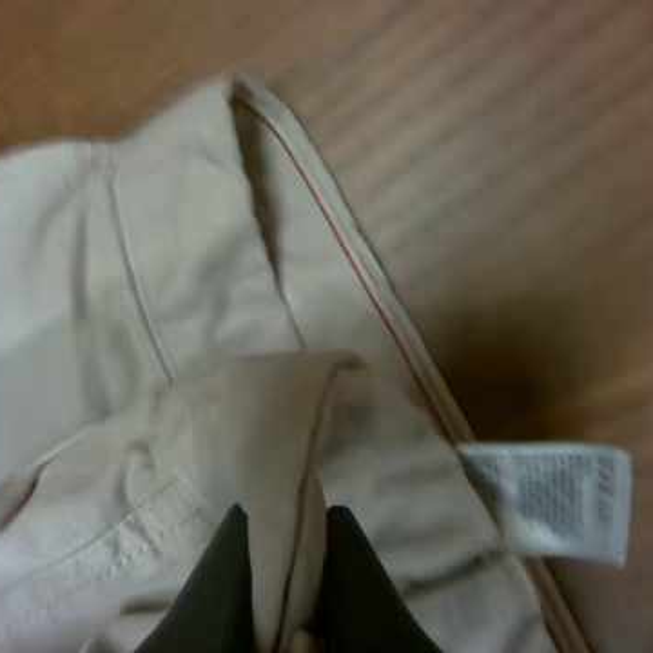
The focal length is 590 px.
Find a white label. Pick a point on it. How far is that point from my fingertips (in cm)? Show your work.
Where the fingertips would meet: pixel (287, 540), depth: about 9.5 cm
White label: pixel (561, 508), depth: about 16.6 cm
Forward = object depth - fingertip depth = 16.6 - 9.5 = 7.1 cm
Right of the fingertips: about 7.7 cm
Down from the fingertips: about 1.7 cm
Distance = sqrt(forward^2 + right^2 + down^2) = sqrt(7.1^2 + 7.7^2 + 1.7^2) = 10.6 cm
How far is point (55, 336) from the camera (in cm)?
18.1
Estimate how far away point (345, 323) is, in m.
0.163
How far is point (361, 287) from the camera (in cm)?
16.7
